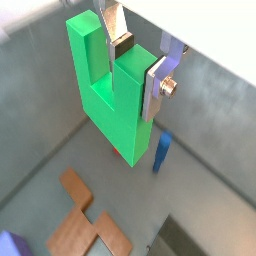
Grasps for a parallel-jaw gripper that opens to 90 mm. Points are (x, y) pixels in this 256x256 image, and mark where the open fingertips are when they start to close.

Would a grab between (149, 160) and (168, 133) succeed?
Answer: Yes

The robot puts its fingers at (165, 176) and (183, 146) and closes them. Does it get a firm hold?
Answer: No

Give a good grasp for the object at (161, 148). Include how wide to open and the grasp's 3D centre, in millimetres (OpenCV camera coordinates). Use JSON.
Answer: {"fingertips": [[152, 143], [172, 154]], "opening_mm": 42, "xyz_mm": [76, 31, 320]}

